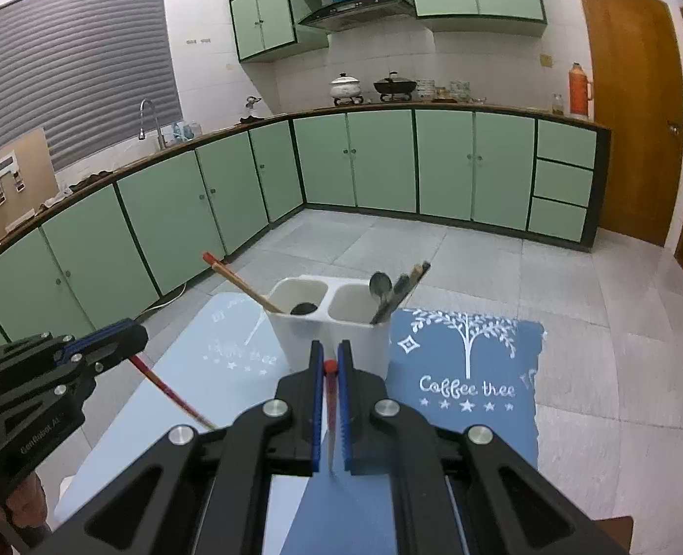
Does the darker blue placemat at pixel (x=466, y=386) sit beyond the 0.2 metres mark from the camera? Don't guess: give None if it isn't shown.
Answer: yes
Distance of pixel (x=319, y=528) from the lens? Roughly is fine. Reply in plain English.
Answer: Roughly 0.2 metres.
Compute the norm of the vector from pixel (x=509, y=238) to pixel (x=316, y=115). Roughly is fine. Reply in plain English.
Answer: ~1.5 metres
